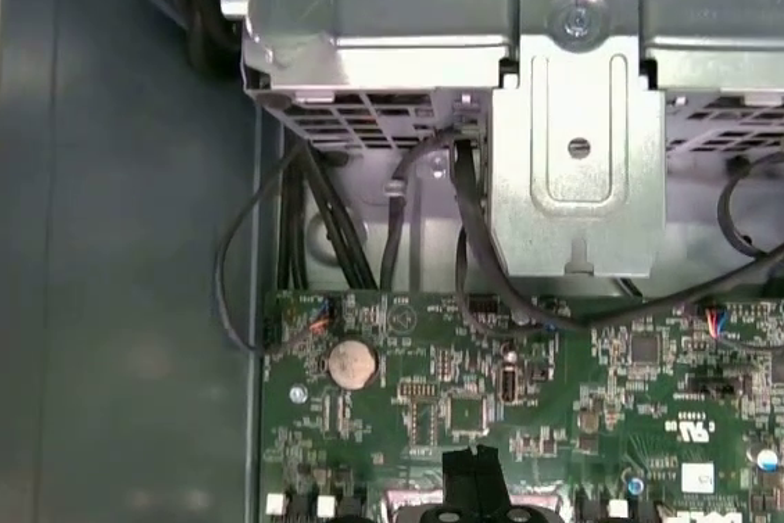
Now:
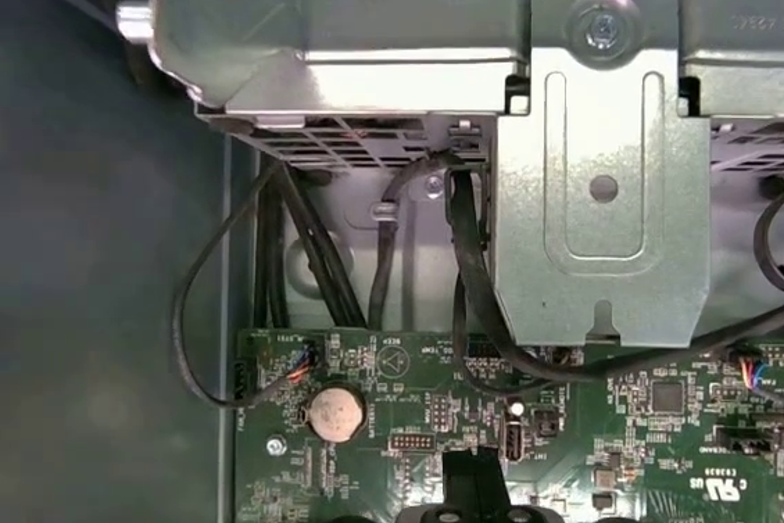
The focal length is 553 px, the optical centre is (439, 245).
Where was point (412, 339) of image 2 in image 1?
[419, 298]
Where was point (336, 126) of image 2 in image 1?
[359, 103]
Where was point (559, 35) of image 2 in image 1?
[542, 25]
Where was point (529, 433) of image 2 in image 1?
[522, 381]
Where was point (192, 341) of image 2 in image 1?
[229, 294]
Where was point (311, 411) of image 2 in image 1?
[330, 361]
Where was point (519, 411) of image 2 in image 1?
[513, 359]
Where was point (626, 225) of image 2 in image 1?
[597, 177]
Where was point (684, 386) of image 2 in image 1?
[659, 340]
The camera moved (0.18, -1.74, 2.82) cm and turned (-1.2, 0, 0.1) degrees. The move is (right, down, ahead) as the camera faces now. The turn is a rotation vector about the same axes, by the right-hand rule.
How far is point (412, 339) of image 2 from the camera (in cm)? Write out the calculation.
Match in image 1: (419, 298)
Lens distortion: small
Corrected for the turn = (419, 298) rotated by (1.2, 0, -0.1) degrees = (419, 286)
Parallax in y = 286 - 339 = -53 px
Pixels from centre = 286 - 245 = 41 px
Depth = (focal length · move down - pixels from centre · move ahead) / parallax = (553 · (-1.74) - 41 · 2.82) / (-53) = (-962.22 - 115.62) / (-53) = -1077.84 / (-53) = 20.3 cm
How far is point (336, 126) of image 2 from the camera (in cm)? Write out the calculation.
Match in image 1: (359, 103)
Lens distortion: small
Corrected for the turn = (359, 103) rotated by (1.2, 0, -0.1) degrees = (358, 91)
Parallax in y = 91 - 126 = -35 px
Pixels from centre = 91 - 245 = -154 px
Depth = (focal length · move down - pixels from centre · move ahead) / parallax = (553 · (-1.74) - (-154) · 2.82) / (-35) = (-962.22 - (-434.28)) / (-35) = -527.94 / (-35) = 15.1 cm
